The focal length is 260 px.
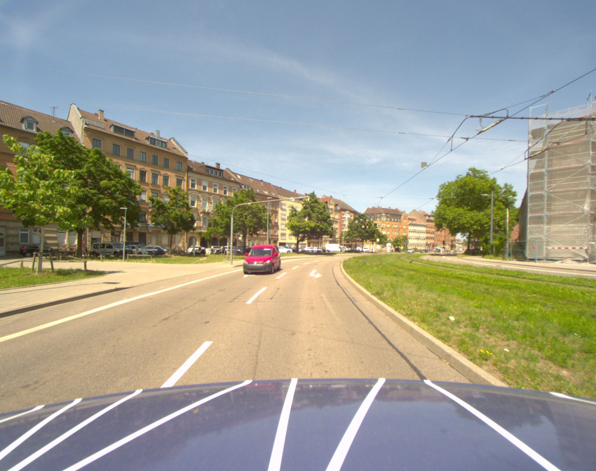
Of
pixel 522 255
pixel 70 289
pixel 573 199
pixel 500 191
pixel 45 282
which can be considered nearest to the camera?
pixel 70 289

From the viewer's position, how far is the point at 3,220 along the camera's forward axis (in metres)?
30.9

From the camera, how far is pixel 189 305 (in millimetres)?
7494

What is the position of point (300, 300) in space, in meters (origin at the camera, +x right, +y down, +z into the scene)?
(0.07, 2.12, 8.37)

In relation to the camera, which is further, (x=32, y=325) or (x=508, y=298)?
(x=508, y=298)

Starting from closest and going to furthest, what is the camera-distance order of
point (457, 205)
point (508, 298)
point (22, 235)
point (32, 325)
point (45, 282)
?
1. point (32, 325)
2. point (508, 298)
3. point (45, 282)
4. point (22, 235)
5. point (457, 205)

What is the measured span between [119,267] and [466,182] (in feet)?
183

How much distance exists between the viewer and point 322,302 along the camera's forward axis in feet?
26.3

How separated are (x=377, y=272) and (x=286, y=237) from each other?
5848 cm

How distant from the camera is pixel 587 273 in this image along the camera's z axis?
53.4ft

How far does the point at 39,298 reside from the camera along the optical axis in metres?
8.09

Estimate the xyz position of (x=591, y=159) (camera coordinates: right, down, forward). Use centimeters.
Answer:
(2575, -660, 2358)

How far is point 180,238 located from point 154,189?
9781 mm

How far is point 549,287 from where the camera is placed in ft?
34.5

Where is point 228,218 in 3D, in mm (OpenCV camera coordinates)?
(-8177, -1906, 30181)

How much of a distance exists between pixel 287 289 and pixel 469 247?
56040 millimetres

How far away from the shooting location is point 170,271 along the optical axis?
16726mm

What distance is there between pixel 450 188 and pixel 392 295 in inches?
2131

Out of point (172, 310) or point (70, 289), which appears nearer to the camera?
point (172, 310)

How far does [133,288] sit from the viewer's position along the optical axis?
10.6 m

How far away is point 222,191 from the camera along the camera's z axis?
186 ft

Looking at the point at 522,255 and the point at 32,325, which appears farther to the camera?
the point at 522,255

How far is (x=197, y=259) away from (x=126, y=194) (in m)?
10.0
